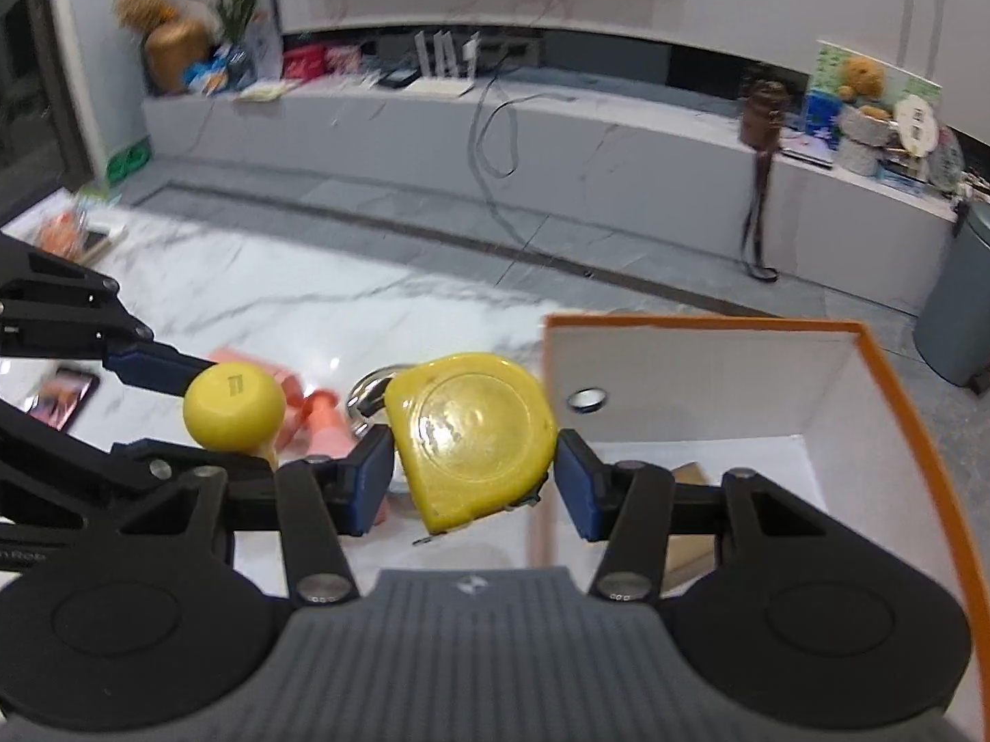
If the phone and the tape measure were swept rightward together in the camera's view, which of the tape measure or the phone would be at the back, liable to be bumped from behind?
the phone
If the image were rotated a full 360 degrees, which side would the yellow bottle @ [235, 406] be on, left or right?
left
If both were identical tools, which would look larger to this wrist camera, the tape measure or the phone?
the tape measure
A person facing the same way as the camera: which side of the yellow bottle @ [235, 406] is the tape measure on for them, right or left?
right
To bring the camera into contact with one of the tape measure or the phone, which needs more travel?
the phone
